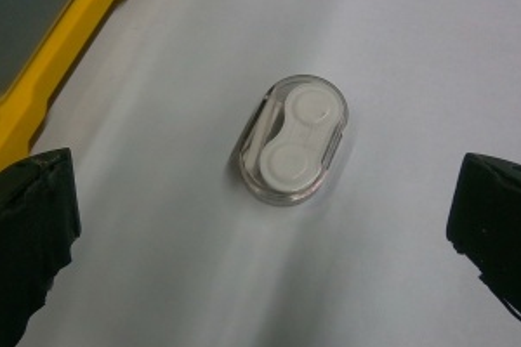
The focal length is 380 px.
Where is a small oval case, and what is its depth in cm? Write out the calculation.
Location: (294, 139)
Opposite edges: (259, 198), (325, 82)
Span in pixels = sqrt((325 - 259)^2 + (198 - 82)^2) = 133 px
Physical span ≈ 6.4 cm
Depth = focal length * physical span / span in pixels = 380 * 6.4 / 133 = 18.3 cm
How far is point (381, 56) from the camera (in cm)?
20.5
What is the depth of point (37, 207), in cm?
7.3
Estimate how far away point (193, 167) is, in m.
0.193
